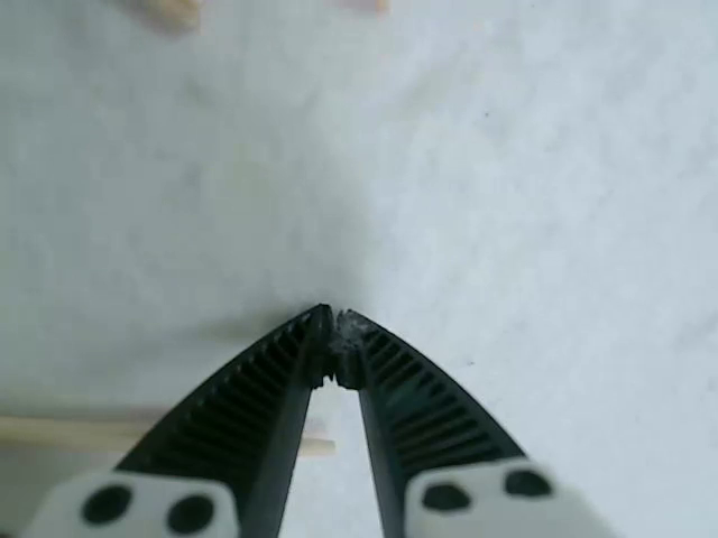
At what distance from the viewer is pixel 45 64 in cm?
11.5

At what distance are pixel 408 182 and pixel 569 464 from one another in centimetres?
11.6

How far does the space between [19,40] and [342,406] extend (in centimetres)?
12.7

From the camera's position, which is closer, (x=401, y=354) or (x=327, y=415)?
(x=401, y=354)

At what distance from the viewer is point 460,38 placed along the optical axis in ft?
0.435

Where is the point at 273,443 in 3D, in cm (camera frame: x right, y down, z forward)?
(-1.7, 3.1, 9.2)

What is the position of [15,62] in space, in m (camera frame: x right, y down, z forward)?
(-0.081, -0.047, 0.114)

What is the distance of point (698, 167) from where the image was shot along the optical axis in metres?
0.158

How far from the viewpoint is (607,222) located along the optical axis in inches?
6.13

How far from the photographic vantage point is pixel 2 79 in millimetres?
115

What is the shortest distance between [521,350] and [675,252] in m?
0.059

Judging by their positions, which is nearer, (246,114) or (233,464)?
(233,464)

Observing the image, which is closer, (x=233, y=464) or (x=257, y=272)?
(x=233, y=464)

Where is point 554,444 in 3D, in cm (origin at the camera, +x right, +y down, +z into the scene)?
(6.3, 6.0, 17.4)

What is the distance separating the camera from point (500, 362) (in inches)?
6.32

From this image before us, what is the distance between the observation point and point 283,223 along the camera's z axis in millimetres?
136

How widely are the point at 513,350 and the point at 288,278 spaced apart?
7.5 cm

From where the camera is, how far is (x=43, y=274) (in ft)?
0.417

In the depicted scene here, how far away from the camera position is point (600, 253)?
15.8 centimetres

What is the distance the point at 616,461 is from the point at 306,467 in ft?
0.363

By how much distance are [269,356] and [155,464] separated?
3.2cm
